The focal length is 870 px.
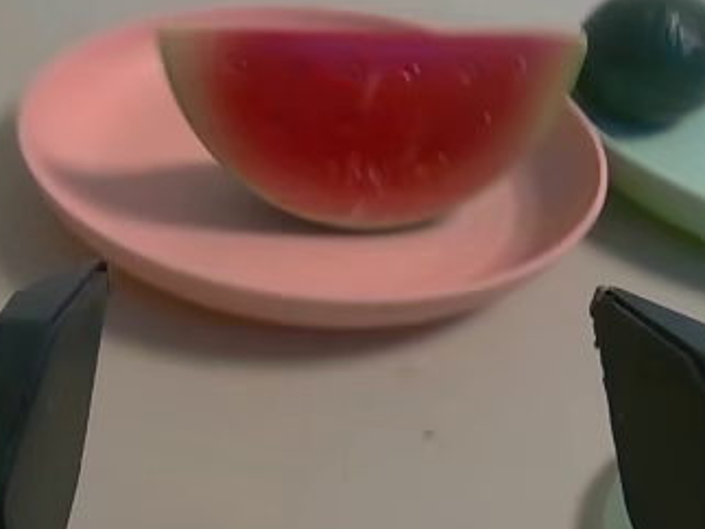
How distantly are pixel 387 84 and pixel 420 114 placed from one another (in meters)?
0.013

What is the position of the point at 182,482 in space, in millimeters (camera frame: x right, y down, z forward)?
(-38, 48, 190)

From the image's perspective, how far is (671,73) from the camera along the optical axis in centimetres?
32.9

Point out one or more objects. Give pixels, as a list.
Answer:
- pink plate (306,269)

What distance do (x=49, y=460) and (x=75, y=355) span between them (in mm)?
16

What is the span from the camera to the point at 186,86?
0.770 ft

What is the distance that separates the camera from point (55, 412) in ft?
0.321

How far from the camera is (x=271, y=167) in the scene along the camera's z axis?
24.6 centimetres

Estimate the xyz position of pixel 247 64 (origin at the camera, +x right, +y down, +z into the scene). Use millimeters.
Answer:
(-28, -53, 229)

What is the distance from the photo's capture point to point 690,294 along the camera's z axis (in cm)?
26.6

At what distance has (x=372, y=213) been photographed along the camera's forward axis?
0.851 ft

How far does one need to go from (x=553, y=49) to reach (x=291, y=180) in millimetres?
80

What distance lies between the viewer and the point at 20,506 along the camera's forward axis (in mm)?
84

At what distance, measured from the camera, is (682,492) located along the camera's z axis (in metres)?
0.098
